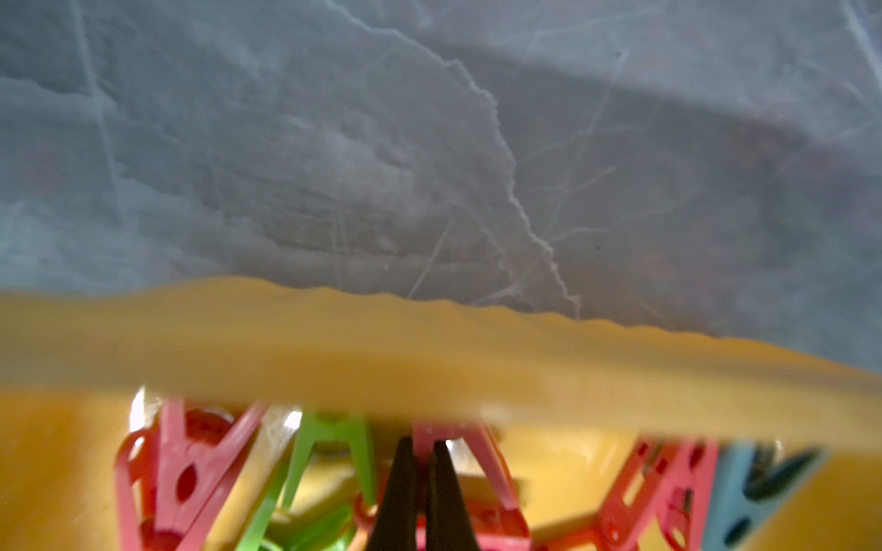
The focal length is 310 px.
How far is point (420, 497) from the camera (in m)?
0.079
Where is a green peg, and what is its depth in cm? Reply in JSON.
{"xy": [347, 429], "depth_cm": 8.8}
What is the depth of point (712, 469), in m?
0.093
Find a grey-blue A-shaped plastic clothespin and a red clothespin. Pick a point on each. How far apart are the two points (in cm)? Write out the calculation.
Grey-blue A-shaped plastic clothespin: at (749, 496), depth ≈ 9.5 cm
Red clothespin: at (188, 462), depth ≈ 8.0 cm
Difference across the image ≈ 16.3 cm
Depth difference = 9.5 - 8.0 = 1.5 cm
Total distance = sqrt(difference across the image^2 + depth difference^2) = sqrt(16.3^2 + 1.5^2) = 16.4 cm
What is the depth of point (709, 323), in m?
0.107
